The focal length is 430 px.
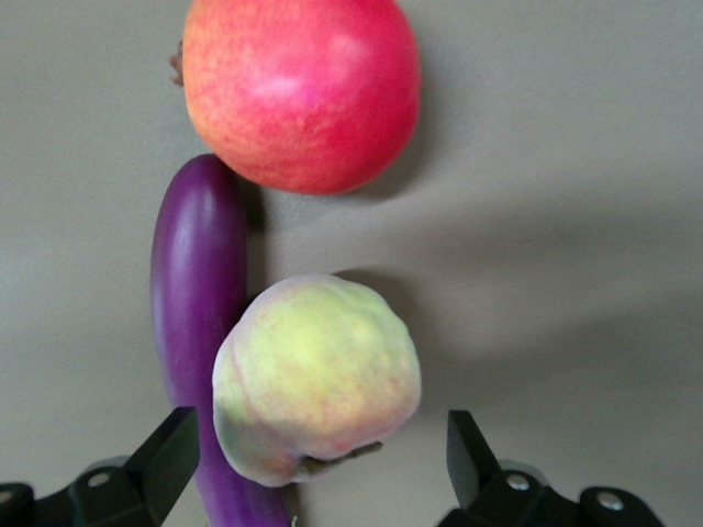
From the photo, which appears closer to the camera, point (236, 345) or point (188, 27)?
point (188, 27)

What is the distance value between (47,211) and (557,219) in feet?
0.804

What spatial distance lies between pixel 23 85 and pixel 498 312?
0.250m

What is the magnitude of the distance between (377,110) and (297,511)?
0.206m

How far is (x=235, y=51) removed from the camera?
116mm

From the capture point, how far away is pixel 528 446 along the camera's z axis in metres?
0.195

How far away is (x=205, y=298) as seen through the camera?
17.0 cm

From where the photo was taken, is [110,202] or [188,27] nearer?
[188,27]

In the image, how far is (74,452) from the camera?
0.798 feet

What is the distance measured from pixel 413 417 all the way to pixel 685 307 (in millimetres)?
124

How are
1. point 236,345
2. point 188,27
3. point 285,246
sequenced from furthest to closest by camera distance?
point 285,246, point 236,345, point 188,27

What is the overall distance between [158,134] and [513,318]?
7.19 inches

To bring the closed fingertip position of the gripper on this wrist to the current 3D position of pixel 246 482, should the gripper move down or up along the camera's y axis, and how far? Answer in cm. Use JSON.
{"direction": "down", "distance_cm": 3.7}

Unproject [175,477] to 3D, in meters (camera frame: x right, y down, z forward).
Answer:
(-0.055, 0.066, 0.131)

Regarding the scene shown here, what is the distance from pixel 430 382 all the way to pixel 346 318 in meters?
0.078

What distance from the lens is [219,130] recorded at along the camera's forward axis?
0.128 meters

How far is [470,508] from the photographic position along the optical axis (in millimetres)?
92

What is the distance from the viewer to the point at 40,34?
19.9cm

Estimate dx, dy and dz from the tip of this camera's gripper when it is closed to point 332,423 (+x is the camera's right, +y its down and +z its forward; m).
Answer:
(0.004, -0.011, -0.032)

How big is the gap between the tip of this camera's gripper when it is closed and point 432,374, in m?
0.058

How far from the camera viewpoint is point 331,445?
0.442 ft

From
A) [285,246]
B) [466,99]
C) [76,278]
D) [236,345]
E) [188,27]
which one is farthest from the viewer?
[76,278]

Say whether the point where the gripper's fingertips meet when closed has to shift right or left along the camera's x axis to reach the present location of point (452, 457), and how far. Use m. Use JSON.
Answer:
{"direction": "right", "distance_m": 0.043}

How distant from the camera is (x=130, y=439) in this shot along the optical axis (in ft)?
0.769

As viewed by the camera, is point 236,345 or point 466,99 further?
point 466,99

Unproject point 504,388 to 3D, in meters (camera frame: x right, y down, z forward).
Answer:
(0.068, 0.056, 0.192)

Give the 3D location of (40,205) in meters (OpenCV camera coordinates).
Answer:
(-0.162, -0.031, 0.217)
